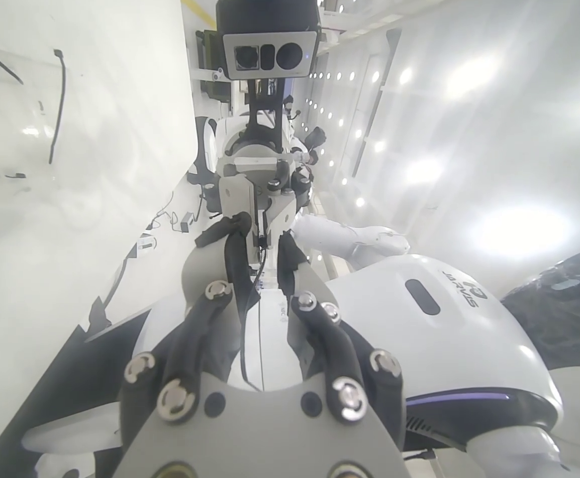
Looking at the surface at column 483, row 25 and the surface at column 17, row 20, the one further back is the surface at column 483, row 25.
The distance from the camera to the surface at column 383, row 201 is 4.92 m.
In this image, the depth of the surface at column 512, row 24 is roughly 3.18 m.
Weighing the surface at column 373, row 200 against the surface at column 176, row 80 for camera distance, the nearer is the surface at column 176, row 80.
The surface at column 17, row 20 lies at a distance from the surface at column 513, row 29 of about 4.89 m.
